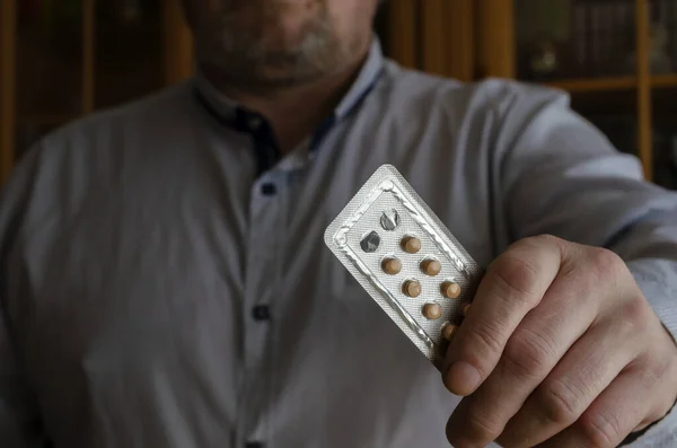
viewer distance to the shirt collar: 939 mm
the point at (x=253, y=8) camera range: 936 mm
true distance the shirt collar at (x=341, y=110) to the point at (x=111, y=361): 278 mm
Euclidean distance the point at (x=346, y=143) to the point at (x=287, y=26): 109 mm
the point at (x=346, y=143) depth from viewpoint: 927 mm
